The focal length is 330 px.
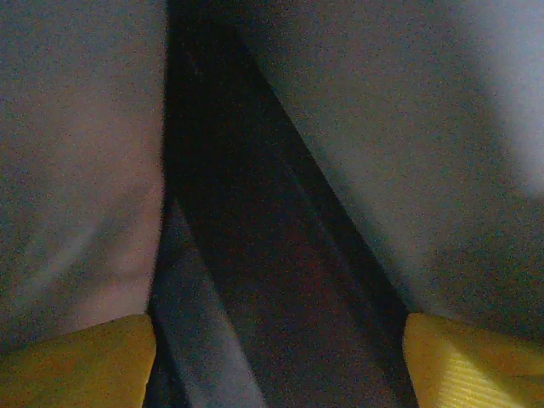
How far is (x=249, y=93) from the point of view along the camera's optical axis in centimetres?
12.3

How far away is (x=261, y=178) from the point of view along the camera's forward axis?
0.118 meters

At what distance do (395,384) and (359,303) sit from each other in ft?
0.079

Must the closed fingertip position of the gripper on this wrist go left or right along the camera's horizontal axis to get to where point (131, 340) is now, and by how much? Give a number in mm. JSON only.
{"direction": "left", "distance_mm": 36}

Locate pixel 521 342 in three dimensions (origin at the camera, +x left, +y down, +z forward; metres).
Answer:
(-0.053, 0.029, 0.070)

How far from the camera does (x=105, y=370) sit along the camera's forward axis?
70 mm

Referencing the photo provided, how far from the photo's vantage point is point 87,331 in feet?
0.261

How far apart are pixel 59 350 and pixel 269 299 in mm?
69

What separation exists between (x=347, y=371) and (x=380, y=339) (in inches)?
0.69

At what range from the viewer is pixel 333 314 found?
10.5 centimetres

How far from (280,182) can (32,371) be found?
3.16 inches

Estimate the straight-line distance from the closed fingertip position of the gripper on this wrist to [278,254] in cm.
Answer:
3.0

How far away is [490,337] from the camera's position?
7.3 centimetres

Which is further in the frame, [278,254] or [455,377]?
[278,254]

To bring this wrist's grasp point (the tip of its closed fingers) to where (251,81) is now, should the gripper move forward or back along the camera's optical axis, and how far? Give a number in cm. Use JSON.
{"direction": "forward", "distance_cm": 3.3}

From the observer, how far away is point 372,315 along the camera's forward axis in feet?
0.321

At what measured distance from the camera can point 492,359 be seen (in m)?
0.068

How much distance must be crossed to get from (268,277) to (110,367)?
0.062 m

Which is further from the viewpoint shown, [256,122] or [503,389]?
[256,122]

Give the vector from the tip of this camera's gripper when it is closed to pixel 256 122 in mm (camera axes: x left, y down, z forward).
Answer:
(7, -65, 25)

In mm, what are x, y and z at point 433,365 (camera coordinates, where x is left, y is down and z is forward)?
(-37, 37, 77)

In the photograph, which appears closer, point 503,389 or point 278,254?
point 503,389

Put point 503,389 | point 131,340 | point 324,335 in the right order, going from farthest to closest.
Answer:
point 324,335
point 131,340
point 503,389

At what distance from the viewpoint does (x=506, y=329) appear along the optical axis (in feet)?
0.291

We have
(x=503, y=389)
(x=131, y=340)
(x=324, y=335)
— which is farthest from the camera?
(x=324, y=335)

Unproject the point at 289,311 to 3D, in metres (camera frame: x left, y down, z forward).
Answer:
(-0.006, 0.037, 0.118)

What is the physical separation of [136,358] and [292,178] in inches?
2.70
